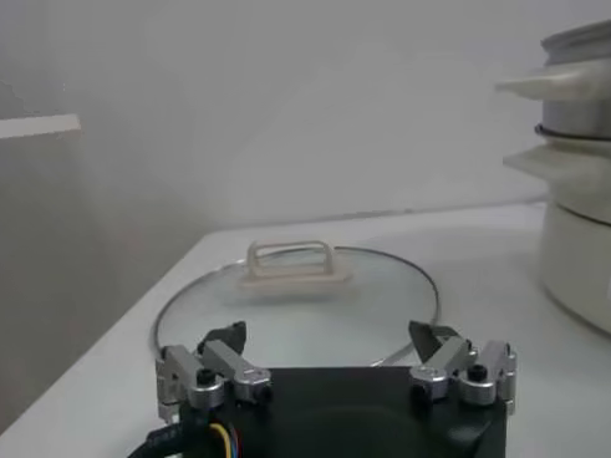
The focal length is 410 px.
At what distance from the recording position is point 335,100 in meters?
0.648

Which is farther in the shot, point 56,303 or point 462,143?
point 56,303

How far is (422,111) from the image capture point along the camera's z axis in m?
0.639

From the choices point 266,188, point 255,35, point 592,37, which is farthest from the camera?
point 266,188

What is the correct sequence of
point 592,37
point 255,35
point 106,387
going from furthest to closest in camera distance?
1. point 255,35
2. point 106,387
3. point 592,37

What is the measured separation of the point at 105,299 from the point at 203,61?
502 millimetres

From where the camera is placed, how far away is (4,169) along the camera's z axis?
751 mm

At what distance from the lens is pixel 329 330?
368 mm

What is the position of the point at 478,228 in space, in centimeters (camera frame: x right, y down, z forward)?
(24.5, -0.1, 58.0)

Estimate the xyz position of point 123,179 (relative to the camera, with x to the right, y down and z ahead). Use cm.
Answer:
(-32.4, -8.8, 73.1)

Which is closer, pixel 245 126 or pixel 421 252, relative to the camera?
pixel 421 252

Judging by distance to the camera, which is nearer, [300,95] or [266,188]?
[300,95]

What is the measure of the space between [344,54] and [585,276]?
464 millimetres

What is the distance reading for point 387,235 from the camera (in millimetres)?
595

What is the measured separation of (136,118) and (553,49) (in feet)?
1.998

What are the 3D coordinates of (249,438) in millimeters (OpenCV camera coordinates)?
(-18, 68, 132)

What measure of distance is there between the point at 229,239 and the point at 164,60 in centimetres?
30.5

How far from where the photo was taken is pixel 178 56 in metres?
0.653

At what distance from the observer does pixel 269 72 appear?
646 mm

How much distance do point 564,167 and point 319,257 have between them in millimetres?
294

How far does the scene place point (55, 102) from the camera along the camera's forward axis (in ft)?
2.294

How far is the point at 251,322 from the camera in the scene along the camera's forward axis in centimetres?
40.0

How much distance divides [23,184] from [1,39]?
0.246 metres
